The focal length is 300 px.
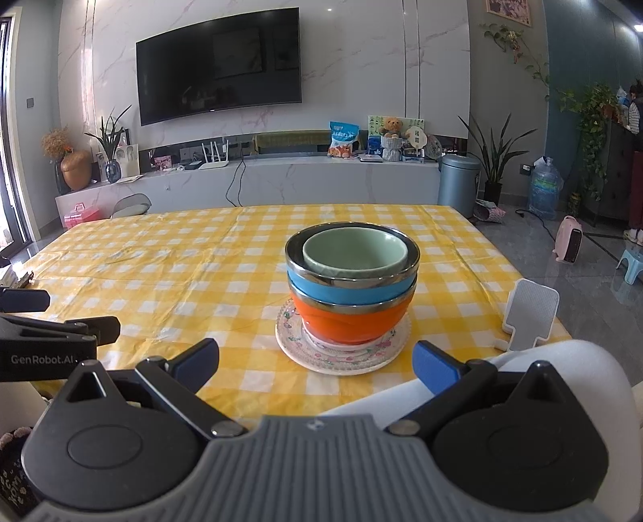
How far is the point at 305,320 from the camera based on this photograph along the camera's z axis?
0.938 feet

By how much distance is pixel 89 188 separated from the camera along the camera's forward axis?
1893 millimetres

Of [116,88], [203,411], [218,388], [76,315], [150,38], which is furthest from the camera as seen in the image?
[116,88]

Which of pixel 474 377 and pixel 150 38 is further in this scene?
pixel 150 38

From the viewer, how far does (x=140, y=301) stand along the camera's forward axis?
40.2 centimetres

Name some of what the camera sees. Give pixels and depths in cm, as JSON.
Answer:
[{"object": "green bowl", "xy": [354, 251], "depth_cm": 31.3}, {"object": "orange bowl", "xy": [350, 321], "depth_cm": 25.5}, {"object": "blue bowl", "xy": [318, 287], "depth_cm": 24.7}, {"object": "floral plate", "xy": [378, 353], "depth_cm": 29.1}, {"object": "white phone stand", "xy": [527, 317], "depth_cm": 29.1}]

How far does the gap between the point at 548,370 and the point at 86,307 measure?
54.9 cm

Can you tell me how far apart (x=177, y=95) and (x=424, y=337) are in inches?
85.85

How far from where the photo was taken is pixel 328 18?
1.482 meters

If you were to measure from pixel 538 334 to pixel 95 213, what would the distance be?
2.559 m

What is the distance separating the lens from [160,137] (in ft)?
6.312

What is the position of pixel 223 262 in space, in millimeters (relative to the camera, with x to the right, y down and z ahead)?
(-158, -14, 499)

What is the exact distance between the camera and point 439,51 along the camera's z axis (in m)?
1.553

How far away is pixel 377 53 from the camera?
160.6 cm

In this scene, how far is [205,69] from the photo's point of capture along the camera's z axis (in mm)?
1603

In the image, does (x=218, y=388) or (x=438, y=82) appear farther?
(x=438, y=82)

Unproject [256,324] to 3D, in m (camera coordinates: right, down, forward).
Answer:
(-0.072, 0.066, 0.359)

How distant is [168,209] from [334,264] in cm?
201.5
